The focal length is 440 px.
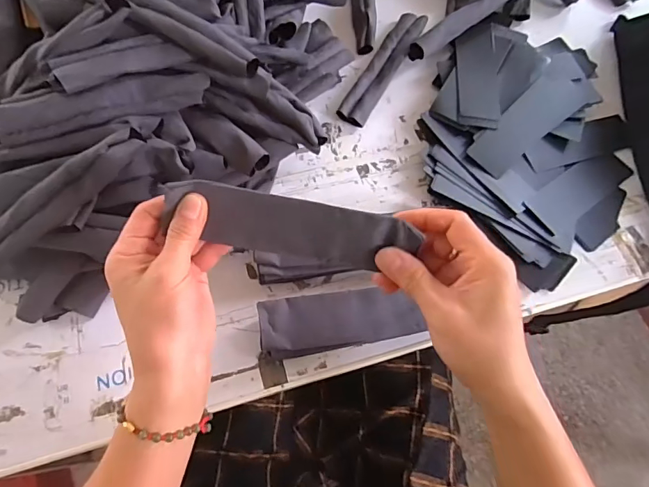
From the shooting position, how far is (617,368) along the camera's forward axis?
4.119ft

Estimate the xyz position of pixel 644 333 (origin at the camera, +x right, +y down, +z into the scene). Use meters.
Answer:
(0.872, 0.242, 1.296)

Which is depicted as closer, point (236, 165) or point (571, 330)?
point (236, 165)

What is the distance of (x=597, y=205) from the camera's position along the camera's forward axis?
49.2 centimetres

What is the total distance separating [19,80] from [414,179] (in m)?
0.41

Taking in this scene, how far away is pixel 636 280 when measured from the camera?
0.47 meters

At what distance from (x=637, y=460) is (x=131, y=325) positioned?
1.31 m

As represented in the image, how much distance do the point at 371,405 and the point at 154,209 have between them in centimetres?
34.8

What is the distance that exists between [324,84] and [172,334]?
12.35 inches

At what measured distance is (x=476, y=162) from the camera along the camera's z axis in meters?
0.48

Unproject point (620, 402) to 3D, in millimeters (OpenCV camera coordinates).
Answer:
(747, 400, 1209)

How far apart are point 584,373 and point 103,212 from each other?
127.1cm

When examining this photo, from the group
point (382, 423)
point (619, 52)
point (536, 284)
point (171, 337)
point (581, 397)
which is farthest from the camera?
point (581, 397)

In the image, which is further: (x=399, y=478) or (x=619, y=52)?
(x=619, y=52)

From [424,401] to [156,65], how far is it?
0.44m

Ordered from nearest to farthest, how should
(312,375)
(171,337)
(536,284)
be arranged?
(171,337), (312,375), (536,284)

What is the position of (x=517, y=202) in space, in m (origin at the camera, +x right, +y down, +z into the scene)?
(0.198, -0.044, 0.471)

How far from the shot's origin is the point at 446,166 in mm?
481

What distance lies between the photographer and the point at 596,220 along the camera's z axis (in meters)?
0.48

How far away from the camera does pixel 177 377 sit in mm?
293

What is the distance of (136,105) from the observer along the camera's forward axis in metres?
0.38

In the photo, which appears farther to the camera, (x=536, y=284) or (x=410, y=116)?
(x=410, y=116)

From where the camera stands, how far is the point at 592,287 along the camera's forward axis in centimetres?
46.3
